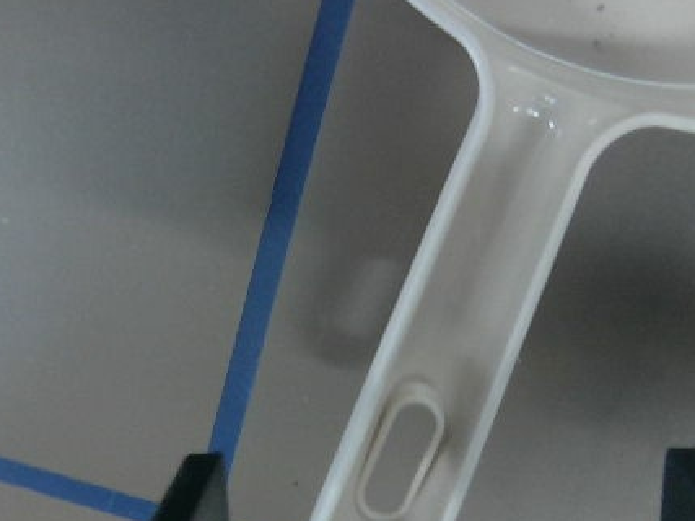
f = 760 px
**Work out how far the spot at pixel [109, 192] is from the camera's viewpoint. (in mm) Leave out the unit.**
256

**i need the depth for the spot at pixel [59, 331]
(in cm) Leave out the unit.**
26.7

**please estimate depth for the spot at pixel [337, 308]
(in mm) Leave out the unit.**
257

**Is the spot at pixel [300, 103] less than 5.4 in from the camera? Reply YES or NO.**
NO

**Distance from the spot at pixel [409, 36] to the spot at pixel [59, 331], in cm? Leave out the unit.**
15.4

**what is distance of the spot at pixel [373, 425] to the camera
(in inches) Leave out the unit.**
7.0

